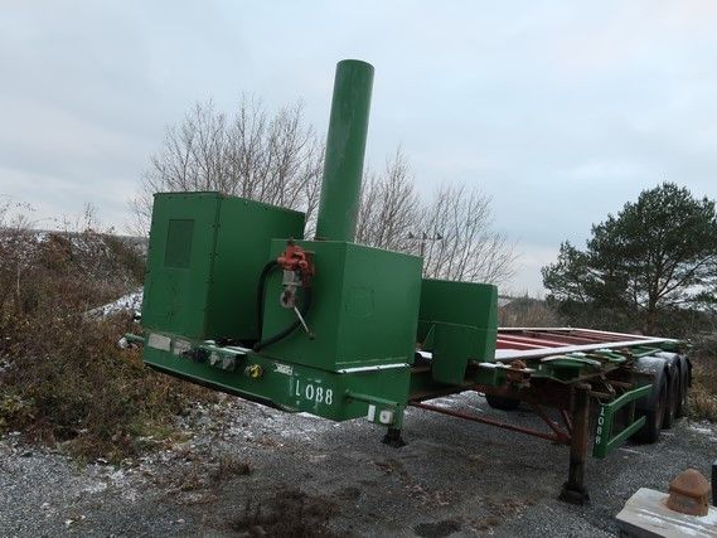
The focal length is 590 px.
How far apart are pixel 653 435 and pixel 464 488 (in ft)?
12.0

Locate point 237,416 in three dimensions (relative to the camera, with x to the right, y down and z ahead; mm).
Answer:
(-1406, 1714, 6837)

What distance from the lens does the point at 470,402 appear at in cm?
949

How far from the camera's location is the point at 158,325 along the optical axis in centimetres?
418

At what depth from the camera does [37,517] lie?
13.2 feet

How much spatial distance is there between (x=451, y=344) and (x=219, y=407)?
3.73 metres

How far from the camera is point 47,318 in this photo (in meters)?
7.22

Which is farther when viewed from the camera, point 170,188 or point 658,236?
point 658,236

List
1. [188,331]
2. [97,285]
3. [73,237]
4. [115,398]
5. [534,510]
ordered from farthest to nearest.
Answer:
[73,237]
[97,285]
[115,398]
[534,510]
[188,331]

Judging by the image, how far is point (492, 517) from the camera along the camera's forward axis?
15.1ft

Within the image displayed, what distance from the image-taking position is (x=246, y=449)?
5.78m

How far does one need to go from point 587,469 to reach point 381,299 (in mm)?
4042

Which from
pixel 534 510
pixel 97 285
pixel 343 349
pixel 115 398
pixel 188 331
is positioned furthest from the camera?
pixel 97 285

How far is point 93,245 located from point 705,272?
20.7 meters

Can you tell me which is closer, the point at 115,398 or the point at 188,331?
the point at 188,331

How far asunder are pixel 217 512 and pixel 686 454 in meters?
6.01

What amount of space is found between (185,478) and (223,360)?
175cm

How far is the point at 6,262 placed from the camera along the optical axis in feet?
30.8

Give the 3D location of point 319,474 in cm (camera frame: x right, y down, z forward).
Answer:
(-35, 182, 522)

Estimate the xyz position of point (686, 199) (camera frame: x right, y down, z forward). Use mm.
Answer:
(12249, -2591, 21794)

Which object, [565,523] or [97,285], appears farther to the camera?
[97,285]

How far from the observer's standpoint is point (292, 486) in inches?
191

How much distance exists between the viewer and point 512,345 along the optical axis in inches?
236
